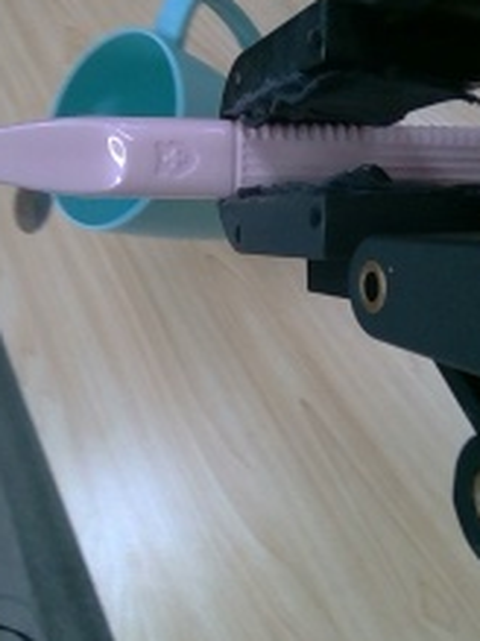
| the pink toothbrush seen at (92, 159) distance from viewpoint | 8.7cm |
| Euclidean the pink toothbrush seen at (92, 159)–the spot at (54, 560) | 154.4cm |
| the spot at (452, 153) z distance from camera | 9.3cm |
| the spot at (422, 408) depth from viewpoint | 28.0cm |
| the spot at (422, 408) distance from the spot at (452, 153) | 20.2cm |
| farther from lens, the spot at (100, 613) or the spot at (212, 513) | the spot at (100, 613) |
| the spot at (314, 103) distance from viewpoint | 8.4cm |
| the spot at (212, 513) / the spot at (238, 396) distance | 6.3cm |
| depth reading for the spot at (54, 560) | 148.6cm |
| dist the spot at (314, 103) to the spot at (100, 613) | 146.7cm |
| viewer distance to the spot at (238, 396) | 34.4cm |
